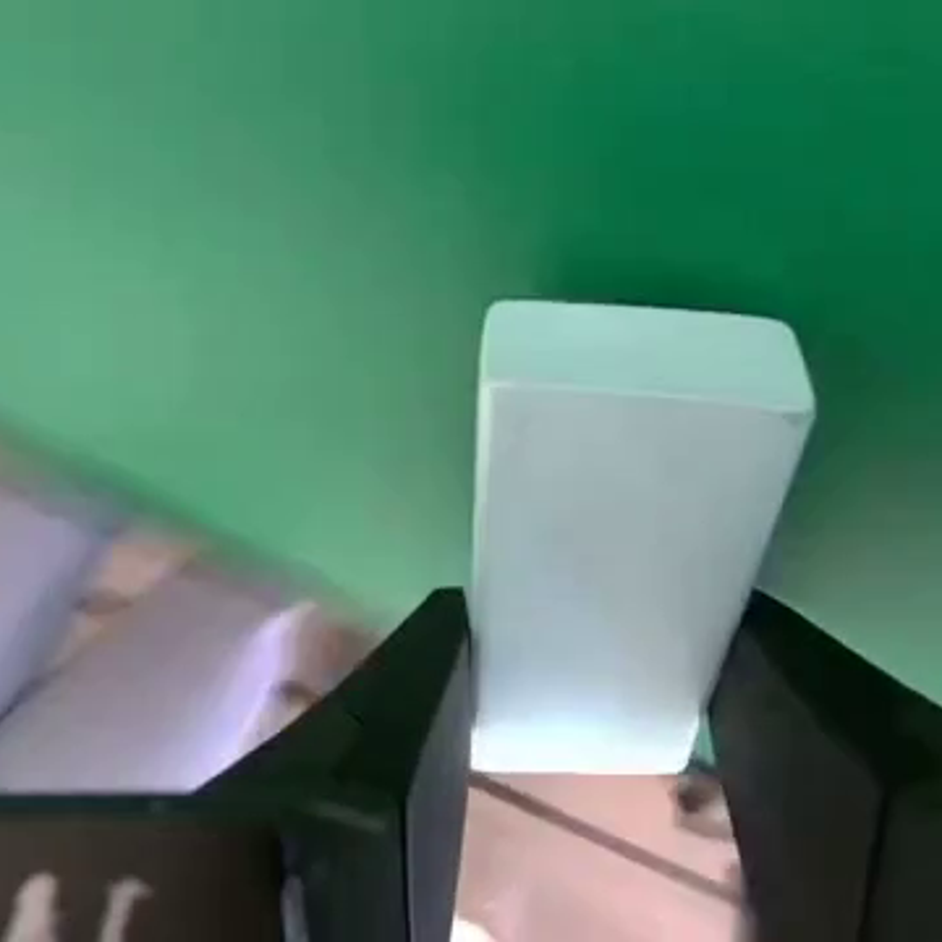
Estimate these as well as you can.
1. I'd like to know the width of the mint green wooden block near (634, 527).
roughly 3.0 cm
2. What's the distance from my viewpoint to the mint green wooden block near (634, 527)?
Estimated at 8.6 cm.
